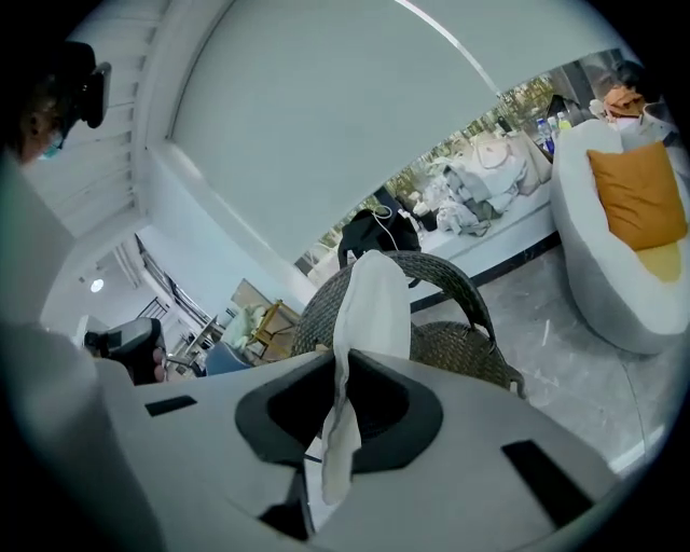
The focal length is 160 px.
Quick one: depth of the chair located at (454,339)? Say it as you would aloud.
thirty-seven centimetres
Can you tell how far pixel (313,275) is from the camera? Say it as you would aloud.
one hundred eight centimetres
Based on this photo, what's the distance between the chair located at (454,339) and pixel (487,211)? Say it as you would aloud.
fifty-one centimetres
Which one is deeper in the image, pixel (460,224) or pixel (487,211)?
pixel (460,224)
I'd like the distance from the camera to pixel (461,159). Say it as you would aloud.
fifty-six centimetres
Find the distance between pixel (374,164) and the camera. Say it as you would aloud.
seventy-four centimetres
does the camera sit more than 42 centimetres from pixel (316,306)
yep
